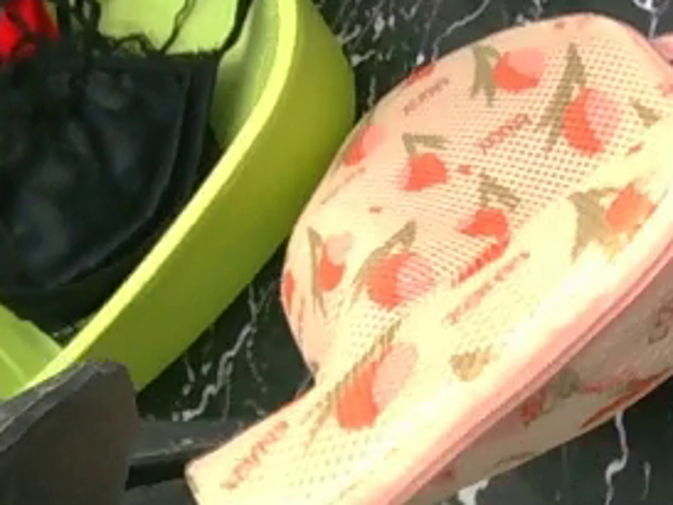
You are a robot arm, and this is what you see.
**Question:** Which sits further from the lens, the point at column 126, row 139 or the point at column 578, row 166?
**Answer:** The point at column 126, row 139

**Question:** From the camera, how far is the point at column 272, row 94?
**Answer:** 0.435 meters

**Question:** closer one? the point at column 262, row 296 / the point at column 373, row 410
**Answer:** The point at column 373, row 410

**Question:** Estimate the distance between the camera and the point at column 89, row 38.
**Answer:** 0.590 meters

